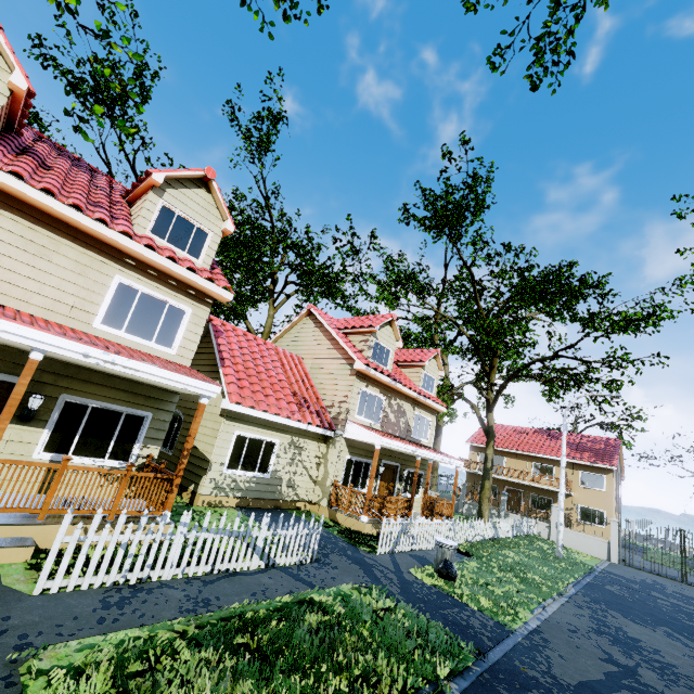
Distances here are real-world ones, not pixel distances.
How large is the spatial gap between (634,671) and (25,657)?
1033 centimetres

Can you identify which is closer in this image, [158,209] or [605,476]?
[158,209]

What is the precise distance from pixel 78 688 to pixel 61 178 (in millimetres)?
9621

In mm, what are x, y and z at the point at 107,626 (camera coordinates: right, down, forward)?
(-3079, 3596, 4469)

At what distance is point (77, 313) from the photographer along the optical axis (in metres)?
7.93

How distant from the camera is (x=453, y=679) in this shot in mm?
5348

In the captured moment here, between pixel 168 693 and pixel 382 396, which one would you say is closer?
pixel 168 693

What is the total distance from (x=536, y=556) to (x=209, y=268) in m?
18.6

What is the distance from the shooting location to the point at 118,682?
3.61 meters

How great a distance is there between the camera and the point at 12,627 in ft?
13.3

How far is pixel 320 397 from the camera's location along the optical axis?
52.4 ft

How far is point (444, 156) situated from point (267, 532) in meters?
18.5

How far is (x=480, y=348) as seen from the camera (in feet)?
97.0

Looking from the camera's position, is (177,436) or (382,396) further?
(382,396)

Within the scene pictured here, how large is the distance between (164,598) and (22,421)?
4.88 metres

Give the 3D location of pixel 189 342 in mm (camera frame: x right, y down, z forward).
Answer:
(-4469, -138, 9828)

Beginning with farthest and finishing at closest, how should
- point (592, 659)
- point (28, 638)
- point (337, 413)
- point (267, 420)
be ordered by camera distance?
1. point (337, 413)
2. point (267, 420)
3. point (592, 659)
4. point (28, 638)

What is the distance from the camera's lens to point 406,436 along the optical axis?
60.0 ft

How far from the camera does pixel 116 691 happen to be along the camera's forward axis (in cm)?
357

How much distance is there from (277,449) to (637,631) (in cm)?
1186

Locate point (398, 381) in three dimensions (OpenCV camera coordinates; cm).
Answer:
(251, 166, 1691)

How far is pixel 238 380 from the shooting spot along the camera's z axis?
489 inches

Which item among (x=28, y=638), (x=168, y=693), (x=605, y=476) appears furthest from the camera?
(x=605, y=476)
